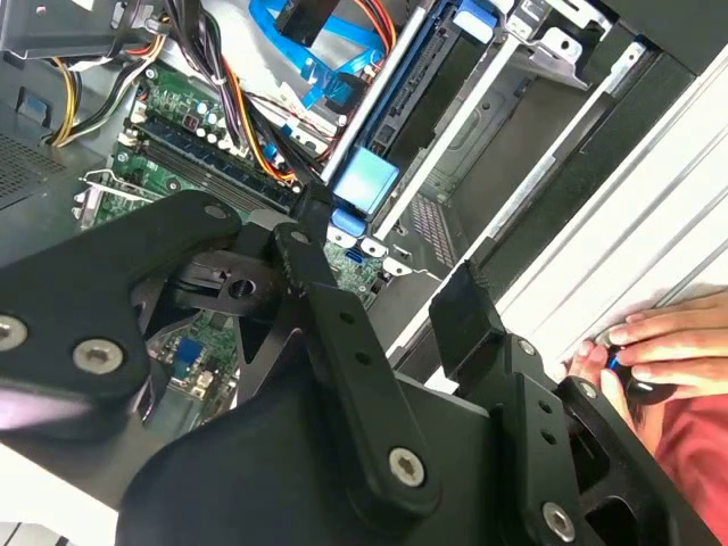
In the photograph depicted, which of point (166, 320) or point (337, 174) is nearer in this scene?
point (166, 320)

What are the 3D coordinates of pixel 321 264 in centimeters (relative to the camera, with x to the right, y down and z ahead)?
(-0.9, -0.2, 10.6)

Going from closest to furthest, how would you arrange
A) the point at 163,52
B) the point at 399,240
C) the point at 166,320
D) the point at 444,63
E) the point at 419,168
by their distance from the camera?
1. the point at 166,320
2. the point at 444,63
3. the point at 419,168
4. the point at 399,240
5. the point at 163,52

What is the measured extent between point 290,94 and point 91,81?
17.1 cm

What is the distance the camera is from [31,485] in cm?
5.4

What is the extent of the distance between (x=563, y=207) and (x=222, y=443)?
0.595 ft

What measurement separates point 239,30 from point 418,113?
0.199m

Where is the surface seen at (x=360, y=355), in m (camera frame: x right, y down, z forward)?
(0.000, 0.015, 0.079)

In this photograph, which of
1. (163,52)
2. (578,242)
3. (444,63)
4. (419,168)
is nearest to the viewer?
(444,63)

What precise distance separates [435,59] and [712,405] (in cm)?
60.6

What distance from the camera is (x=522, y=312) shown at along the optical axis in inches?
16.92

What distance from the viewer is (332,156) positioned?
22.1cm

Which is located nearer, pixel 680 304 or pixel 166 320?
pixel 166 320

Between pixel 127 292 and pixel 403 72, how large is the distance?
0.167 m

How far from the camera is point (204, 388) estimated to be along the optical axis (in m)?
0.432

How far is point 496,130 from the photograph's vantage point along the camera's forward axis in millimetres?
345

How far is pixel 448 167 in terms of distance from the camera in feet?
1.186

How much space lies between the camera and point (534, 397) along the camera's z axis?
91mm

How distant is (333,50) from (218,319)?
256 millimetres

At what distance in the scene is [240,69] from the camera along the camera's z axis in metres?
0.340

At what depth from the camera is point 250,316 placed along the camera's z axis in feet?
0.347

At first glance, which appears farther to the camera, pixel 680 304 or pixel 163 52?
pixel 680 304

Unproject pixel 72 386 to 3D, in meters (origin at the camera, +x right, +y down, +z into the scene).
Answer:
(-0.036, 0.014, 0.055)
